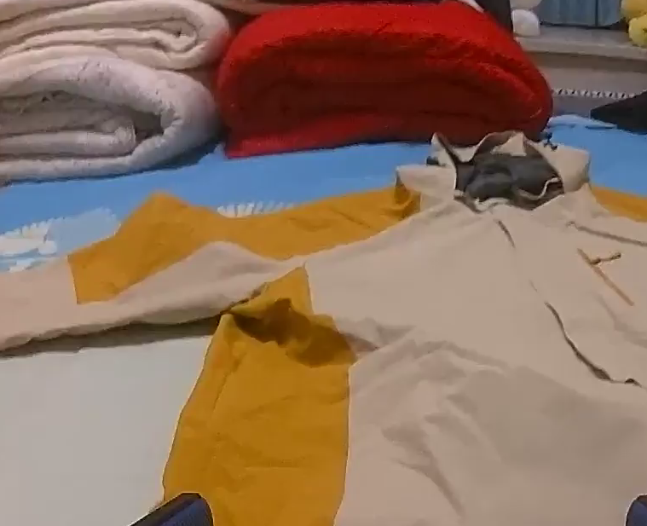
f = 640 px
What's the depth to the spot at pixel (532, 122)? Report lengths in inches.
43.3
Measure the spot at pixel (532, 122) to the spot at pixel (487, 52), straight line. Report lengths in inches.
6.1
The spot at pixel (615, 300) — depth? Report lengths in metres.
0.556
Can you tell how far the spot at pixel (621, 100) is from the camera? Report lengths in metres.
1.387
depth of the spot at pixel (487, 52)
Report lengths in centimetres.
105.8
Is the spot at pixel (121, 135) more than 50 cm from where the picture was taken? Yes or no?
yes
